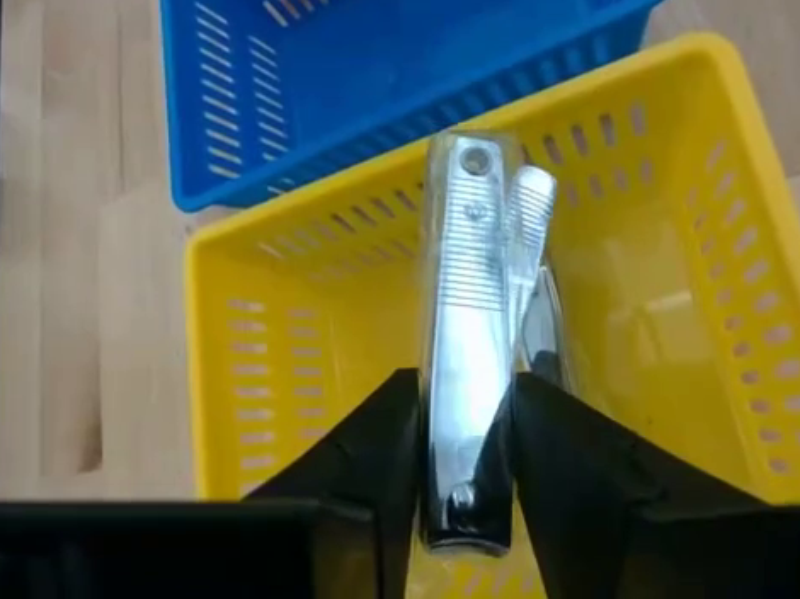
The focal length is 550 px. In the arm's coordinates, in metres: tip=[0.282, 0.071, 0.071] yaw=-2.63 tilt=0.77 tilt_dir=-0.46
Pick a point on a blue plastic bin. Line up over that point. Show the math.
Blue plastic bin: at (371, 55)
Where the gripper would land: (459, 392)
Gap right in the image ≈ -0.059 m
Gap up in the image ≈ 0.140 m
Image right, in the arm's axes = (cos(yaw), sin(yaw)) = (cos(-2.63), sin(-2.63)) = (-0.872, -0.490)
Image up, in the arm's axes = (-sin(yaw), cos(yaw)) = (0.490, -0.872)
Move = gap right · image right + gap up · image up = -0.059 · (-0.872, -0.490) + 0.140 · (0.490, -0.872) = (0.120, -0.093) m
Goal = tip + move = (0.282, 0.071) + (0.120, -0.093) = (0.402, -0.022) m
Distance to move = √(0.120² + (-0.093)²) = 0.152 m
Lined up before moving (within 0.02 m)? 0.152 ≥ 0.02, so no
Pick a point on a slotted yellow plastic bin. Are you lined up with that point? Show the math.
Slotted yellow plastic bin: at (285, 429)
Where the gripper would land: (459, 392)
Gap right in the image ≈ -0.078 m
Gap up in the image ≈ -0.006 m
Image right, in the arm's axes = (cos(yaw), sin(yaw)) = (cos(-2.63), sin(-2.63)) = (-0.872, -0.490)
Image up, in the arm's axes = (-sin(yaw), cos(yaw)) = (0.490, -0.872)
Move = gap right · image right + gap up · image up = -0.078 · (-0.872, -0.490) + (-0.006) · (0.490, -0.872) = (0.065, 0.043) m
Goal = tip + move = (0.282, 0.071) + (0.065, 0.043) = (0.347, 0.114) m
Distance to move = √(0.065² + 0.043²) = 0.078 m
Lined up (within 0.02 m)? 0.078 ≥ 0.02, so no
